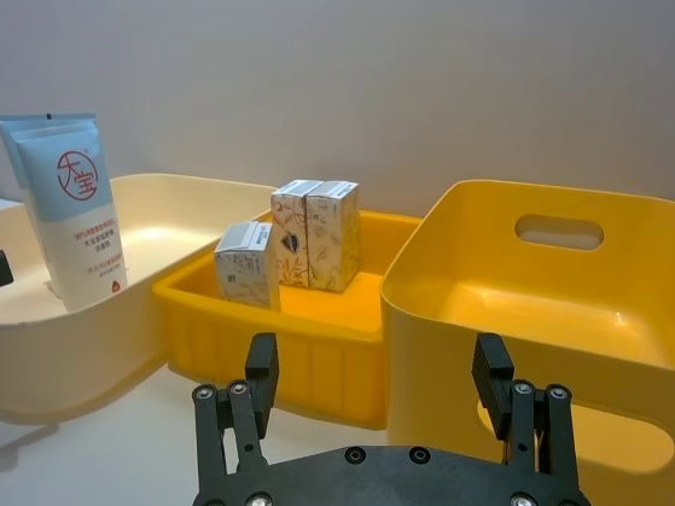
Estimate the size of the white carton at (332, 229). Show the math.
Actual size ≈ 10.7 cm
Endpoints: (331, 181), (334, 290)
Apparent size = √((334 - 331)² + (290 - 181)²) = 109 px
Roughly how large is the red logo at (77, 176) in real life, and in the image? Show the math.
Actual size ≈ 3.7 cm
Endpoints: (77, 151), (77, 199)
Apparent size = 199 - 151 = 48 px
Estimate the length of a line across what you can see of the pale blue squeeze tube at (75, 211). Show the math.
Actual size ≈ 5.8 cm
Endpoints: (36, 222), (113, 201)
Apparent size = √((113 - 36)² + (222 - 201)²) = 80 px
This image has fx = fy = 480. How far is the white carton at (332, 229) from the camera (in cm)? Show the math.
Distance = focal length · actual size / apparent size = 480 · 10.7 / 109 = 47.1 cm
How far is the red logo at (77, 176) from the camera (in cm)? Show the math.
Distance = focal length · actual size / apparent size = 480 · 3.7 / 48 = 37.0 cm
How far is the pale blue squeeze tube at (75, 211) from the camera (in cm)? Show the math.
Distance = focal length · actual size / apparent size = 480 · 5.8 / 80 = 34.8 cm
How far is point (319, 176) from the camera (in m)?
0.55
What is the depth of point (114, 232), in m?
0.39
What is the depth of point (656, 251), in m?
0.42
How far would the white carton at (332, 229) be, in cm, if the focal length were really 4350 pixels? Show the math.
Distance = focal length · actual size / apparent size = 4350 · 10.7 / 109 = 427.0 cm
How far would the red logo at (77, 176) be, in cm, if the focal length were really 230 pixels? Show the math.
Distance = focal length · actual size / apparent size = 230 · 3.7 / 48 = 17.7 cm
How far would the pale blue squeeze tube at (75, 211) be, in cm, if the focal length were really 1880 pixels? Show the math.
Distance = focal length · actual size / apparent size = 1880 · 5.8 / 80 = 136.3 cm
